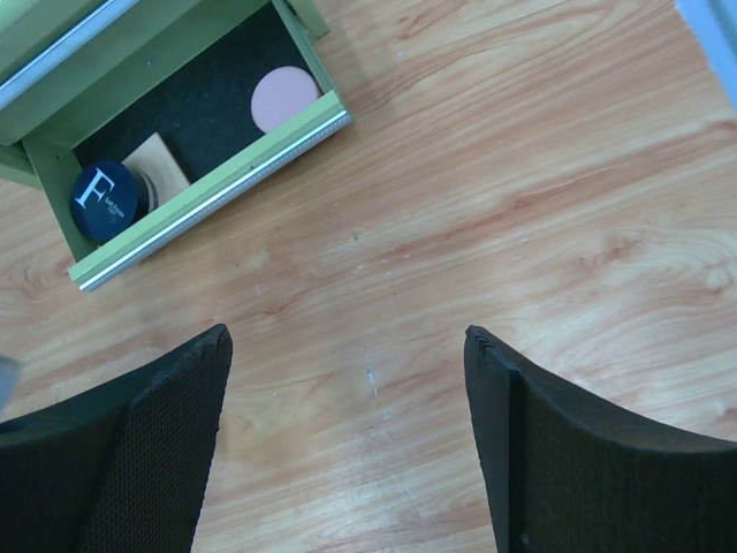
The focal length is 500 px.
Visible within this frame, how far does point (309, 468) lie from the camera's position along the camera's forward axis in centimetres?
37.2

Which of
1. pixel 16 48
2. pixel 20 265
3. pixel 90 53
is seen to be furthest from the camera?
pixel 20 265

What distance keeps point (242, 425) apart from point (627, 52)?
15.53 inches

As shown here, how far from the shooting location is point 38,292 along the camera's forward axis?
18.30 inches

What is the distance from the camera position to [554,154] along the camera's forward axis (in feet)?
1.139

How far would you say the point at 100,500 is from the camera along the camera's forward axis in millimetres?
76

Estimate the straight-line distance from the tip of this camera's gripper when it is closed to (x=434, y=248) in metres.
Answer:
0.225

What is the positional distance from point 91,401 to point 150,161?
0.366m

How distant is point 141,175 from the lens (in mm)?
397

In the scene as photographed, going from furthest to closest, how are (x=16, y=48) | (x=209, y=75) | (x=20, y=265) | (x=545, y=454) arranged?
(x=20, y=265) > (x=209, y=75) > (x=16, y=48) > (x=545, y=454)

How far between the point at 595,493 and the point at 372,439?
0.311 metres

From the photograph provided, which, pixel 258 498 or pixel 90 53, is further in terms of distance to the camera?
pixel 258 498

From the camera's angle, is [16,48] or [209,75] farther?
[209,75]

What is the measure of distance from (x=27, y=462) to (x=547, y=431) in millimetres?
74

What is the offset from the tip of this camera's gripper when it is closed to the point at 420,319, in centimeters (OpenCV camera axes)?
(4.4, 1.3, 21.2)

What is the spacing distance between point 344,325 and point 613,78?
0.850 feet

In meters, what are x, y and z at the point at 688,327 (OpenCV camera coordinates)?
(0.203, 0.033, 0.312)

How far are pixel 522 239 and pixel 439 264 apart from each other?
6.1 centimetres

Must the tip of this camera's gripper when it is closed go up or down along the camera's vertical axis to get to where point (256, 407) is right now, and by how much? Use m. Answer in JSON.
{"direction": "down", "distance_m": 0.084}

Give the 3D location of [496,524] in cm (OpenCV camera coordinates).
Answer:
(3.0, 5.7, 11.3)

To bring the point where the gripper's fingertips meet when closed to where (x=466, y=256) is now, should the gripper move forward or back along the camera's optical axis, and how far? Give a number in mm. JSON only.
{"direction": "forward", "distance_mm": 207}

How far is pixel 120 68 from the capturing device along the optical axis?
1.262 ft

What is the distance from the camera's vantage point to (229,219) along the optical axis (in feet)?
1.362

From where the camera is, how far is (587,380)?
0.325 m

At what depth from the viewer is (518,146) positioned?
35.5 centimetres

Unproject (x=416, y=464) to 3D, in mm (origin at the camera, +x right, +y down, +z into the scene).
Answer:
(34, 133, 351)

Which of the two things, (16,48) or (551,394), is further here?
(16,48)
